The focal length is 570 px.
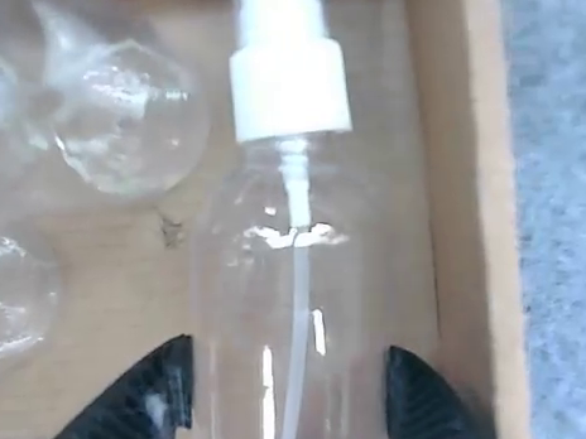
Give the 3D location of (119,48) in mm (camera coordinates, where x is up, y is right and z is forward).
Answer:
(40, -41, 136)

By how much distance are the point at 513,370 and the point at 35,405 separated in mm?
119

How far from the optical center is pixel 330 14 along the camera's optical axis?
13.1 centimetres

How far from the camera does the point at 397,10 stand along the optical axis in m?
0.13

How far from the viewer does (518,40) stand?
0.429 feet

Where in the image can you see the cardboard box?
[455,138]

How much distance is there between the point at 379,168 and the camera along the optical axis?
0.13 metres

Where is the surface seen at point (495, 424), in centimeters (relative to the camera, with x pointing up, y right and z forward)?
(-3.5, 3.4, 9.5)

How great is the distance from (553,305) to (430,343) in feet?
0.10

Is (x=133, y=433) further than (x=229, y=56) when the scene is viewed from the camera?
No

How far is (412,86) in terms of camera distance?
0.427ft

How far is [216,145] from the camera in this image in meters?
0.14

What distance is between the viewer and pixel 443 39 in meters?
0.10

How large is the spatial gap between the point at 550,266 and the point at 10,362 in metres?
0.14

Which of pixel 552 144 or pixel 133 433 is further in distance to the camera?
pixel 552 144

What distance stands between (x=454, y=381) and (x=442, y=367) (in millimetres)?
12

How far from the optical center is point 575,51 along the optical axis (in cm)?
13.0

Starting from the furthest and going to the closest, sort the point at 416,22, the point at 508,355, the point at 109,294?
the point at 109,294 → the point at 416,22 → the point at 508,355

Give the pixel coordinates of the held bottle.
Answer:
(283,264)
